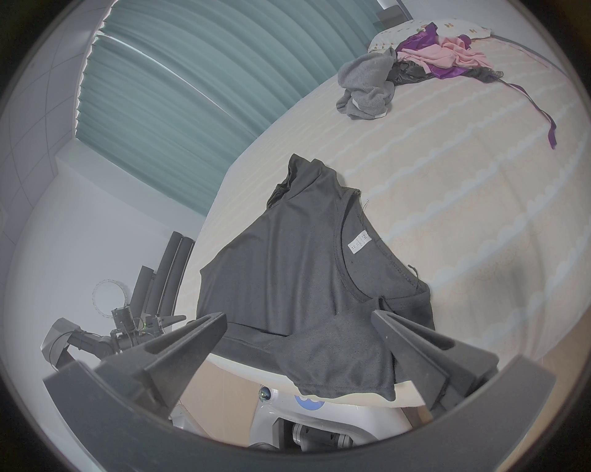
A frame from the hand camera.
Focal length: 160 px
### Checking: how far is point (174, 177) from my camera right now? Reply in plain English.
5.9 feet or so.

### By how much does the camera's distance to point (202, 160) exceed its distance to point (290, 125)? Reply in plain English.
Estimated 3.2 feet.

### Work out how far point (250, 325) is from the camera's viewpoint. Reply in plain English.
Close to 0.9 feet.

